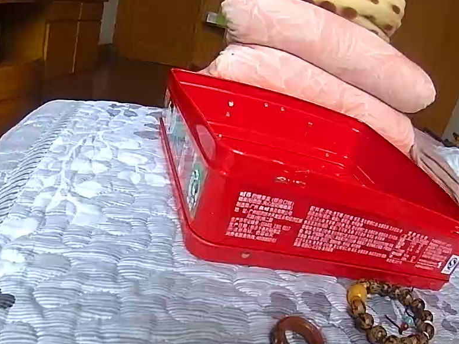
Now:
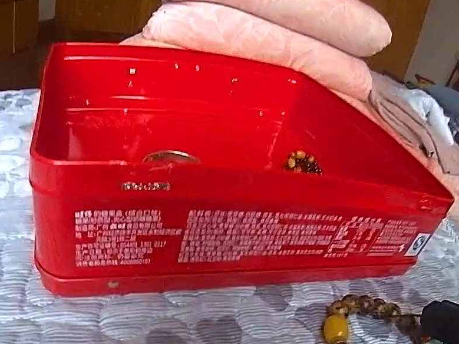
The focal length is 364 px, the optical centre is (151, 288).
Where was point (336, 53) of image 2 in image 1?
[384, 108]
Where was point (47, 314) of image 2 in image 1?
[193, 270]
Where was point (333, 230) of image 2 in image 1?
[395, 239]
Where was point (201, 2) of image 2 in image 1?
[267, 47]
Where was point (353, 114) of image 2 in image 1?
[402, 160]
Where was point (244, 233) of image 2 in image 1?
[340, 230]
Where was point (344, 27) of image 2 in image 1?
[393, 83]
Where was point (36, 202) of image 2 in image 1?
[206, 180]
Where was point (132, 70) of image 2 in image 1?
[231, 103]
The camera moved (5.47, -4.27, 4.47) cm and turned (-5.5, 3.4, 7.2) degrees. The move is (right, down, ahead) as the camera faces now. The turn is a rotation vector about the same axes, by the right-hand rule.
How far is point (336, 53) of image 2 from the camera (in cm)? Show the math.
In image 1: (384, 108)
Lens distortion: too large to triangulate
Depth by eye ≈ 71.4 cm
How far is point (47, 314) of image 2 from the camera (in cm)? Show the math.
In image 1: (193, 270)
Lens distortion: small
With the camera's turn undone = (193, 270) rotated by (5.5, -3.4, -7.2) degrees = (167, 231)
Parallax in x = 167 - 47 = 120 px
Pixels from centre = 167 - 151 = 16 px
Depth = (focal length · move right - pixels from centre · move ahead) / parallax = (364 · 5.47 - 16 · 4.47) / 120 = (1991.08 - 71.52) / 120 = 1919.56 / 120 = 16.0 cm
